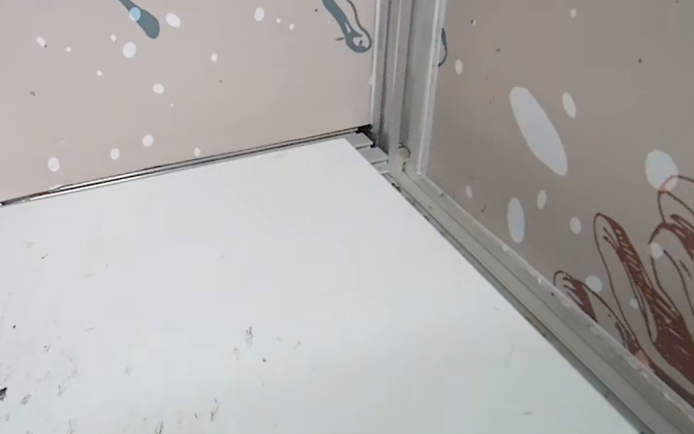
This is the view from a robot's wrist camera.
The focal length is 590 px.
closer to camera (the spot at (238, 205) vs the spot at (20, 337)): The spot at (20, 337)
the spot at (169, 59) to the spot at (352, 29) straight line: 15.1 centimetres
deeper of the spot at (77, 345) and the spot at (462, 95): The spot at (462, 95)
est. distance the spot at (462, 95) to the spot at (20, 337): 35.3 centimetres
